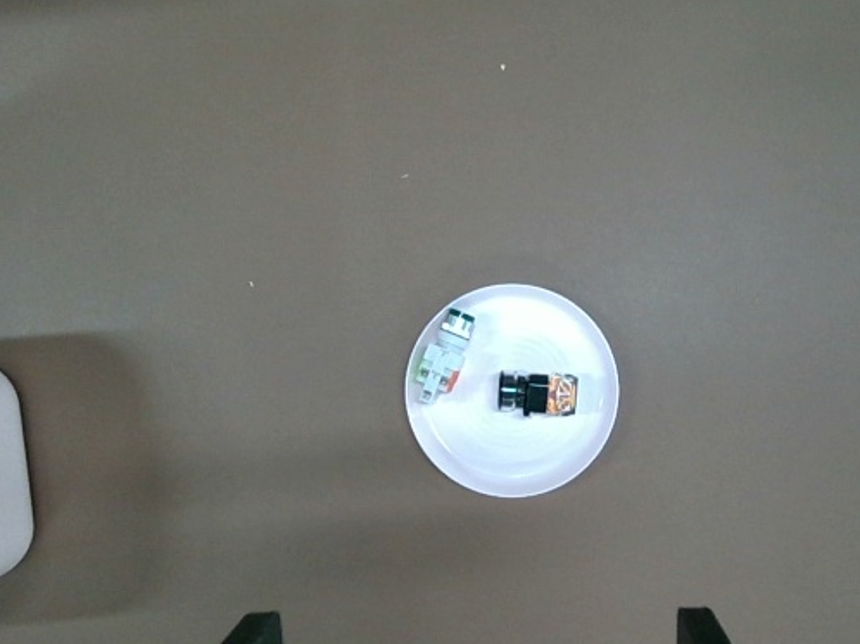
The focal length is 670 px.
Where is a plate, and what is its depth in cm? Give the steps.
Pixel: (494, 453)
Edge pixels: (404, 390), (617, 390)
Apparent size = 617 - 404 = 213 px
Physical size ≈ 18.4 cm
Depth = focal length · physical size / apparent size = 670 · 18.4 / 213 = 57.9 cm
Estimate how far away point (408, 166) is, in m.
0.589
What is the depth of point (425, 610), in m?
0.600
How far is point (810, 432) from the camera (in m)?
0.591
